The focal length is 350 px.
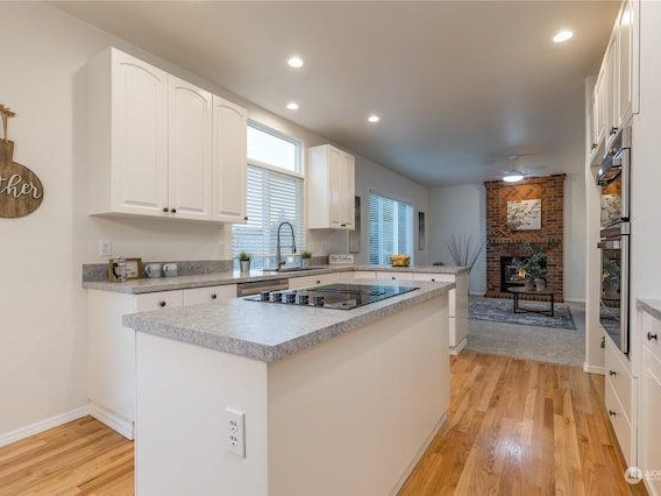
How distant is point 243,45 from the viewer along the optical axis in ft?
8.87

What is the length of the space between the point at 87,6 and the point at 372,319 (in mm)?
2686

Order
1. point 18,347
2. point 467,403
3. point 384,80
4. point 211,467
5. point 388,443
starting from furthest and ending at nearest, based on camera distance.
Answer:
point 384,80
point 467,403
point 18,347
point 388,443
point 211,467

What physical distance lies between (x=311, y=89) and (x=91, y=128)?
6.17 ft

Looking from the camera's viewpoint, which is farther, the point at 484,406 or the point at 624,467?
the point at 484,406

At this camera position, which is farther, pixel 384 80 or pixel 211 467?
pixel 384 80

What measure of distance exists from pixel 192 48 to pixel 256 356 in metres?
2.75

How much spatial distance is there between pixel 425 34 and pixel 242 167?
1.80 m

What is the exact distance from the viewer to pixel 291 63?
295 centimetres

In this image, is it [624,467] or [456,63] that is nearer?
[624,467]

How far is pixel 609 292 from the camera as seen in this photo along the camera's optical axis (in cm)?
206

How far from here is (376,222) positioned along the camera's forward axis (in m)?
6.55

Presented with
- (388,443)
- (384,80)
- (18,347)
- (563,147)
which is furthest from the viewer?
(563,147)

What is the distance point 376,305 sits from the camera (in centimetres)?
139

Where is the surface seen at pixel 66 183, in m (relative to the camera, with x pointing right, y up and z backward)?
(-1.73, 0.43, -2.37)

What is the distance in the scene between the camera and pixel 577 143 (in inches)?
201

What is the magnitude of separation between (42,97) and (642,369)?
11.9ft

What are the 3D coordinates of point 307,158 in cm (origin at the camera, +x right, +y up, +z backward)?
(-29, 115, -456)

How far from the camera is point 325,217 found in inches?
176

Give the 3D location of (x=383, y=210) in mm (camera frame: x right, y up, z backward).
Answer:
(1027, 732, -6817)

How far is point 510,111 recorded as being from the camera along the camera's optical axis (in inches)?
154

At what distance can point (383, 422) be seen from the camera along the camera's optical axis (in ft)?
4.81

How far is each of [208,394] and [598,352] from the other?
349 centimetres
